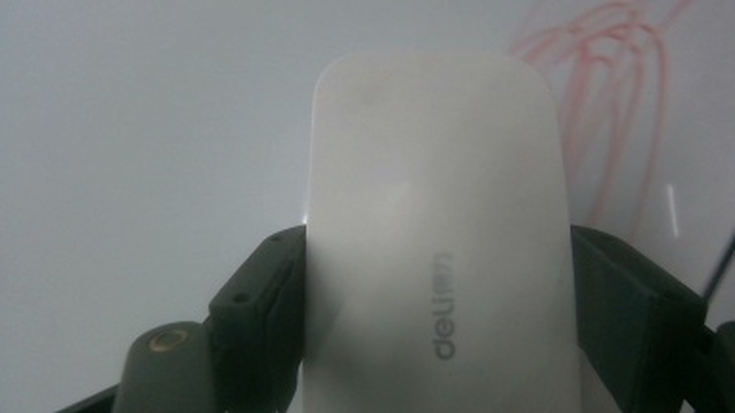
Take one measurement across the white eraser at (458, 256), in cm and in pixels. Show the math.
Actual span ≈ 5.9 cm
Edge pixels: (307, 256), (569, 256)
Apparent span = 569 - 307 = 262 px
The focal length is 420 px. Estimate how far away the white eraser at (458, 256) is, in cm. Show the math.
Distance from the camera = focal length · actual span / apparent span = 420 · 5.9 / 262 = 9.5 cm
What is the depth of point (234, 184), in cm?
12.6
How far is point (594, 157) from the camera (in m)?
0.130
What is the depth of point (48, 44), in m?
0.132
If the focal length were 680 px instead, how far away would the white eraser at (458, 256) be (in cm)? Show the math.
Distance from the camera = focal length · actual span / apparent span = 680 · 5.9 / 262 = 15.3 cm
